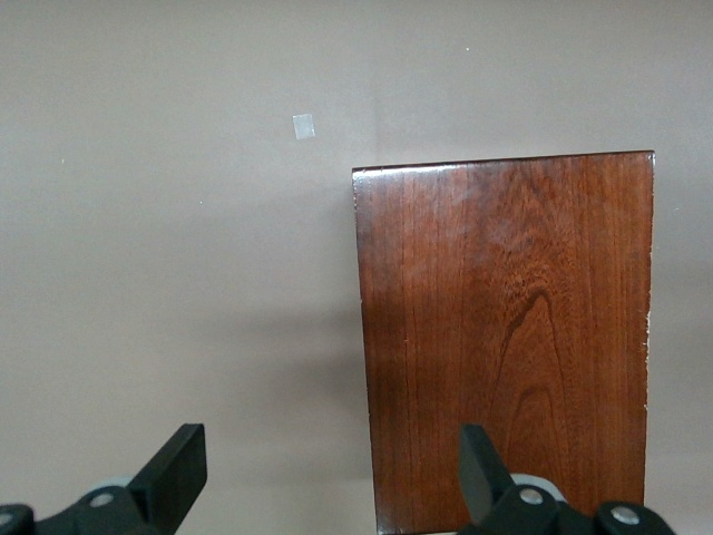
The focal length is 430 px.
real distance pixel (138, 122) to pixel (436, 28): 39.6 centimeters
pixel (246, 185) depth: 56.2 centimeters
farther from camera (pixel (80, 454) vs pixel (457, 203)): pixel (80, 454)
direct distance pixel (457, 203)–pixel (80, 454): 62.5 centimeters
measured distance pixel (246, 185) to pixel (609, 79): 48.9 centimeters
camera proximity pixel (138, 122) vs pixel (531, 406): pixel (531, 406)
